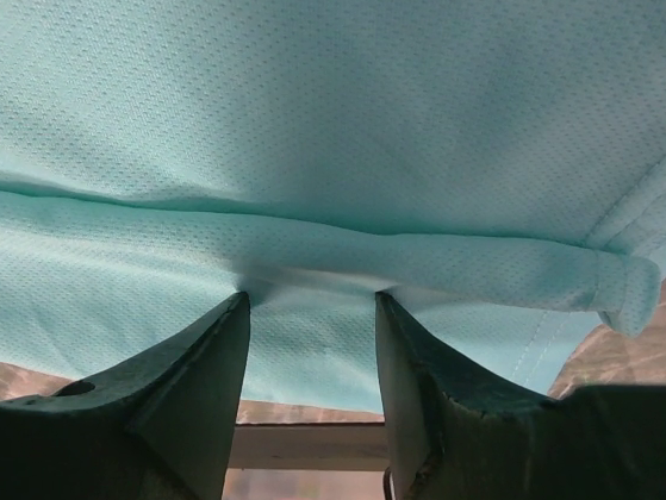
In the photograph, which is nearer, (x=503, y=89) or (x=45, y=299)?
(x=503, y=89)

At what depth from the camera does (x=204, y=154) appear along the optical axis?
10.5 centimetres

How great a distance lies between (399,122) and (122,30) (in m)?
0.057

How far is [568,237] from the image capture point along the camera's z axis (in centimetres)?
12.0

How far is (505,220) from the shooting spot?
116 mm

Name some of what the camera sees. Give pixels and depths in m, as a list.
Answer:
- hem (414, 254): 0.122 m

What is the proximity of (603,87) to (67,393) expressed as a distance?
4.26 inches

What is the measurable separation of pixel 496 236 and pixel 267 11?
0.252 ft

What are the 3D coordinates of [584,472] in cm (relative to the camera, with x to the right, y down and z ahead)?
(1.8, 1.6, 3.4)

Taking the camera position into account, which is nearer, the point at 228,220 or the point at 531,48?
the point at 531,48

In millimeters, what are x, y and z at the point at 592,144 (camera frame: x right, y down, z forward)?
(54, -22, 98)

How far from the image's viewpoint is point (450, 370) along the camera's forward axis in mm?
85

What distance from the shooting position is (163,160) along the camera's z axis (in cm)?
10.7

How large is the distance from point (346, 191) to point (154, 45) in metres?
0.051

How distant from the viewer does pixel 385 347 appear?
0.122 metres

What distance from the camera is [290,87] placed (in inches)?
3.65

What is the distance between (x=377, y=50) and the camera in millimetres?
86

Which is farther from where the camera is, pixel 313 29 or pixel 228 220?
pixel 228 220
